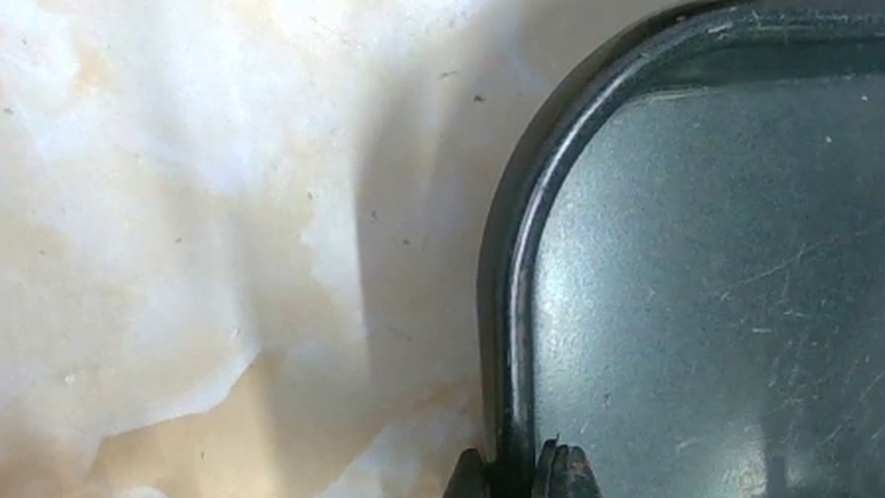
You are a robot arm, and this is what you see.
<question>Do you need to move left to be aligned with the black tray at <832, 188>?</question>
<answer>No</answer>
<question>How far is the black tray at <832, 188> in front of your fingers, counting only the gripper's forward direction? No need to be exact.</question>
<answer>Approx. 5 centimeters</answer>
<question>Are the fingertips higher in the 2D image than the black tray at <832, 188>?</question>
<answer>No</answer>
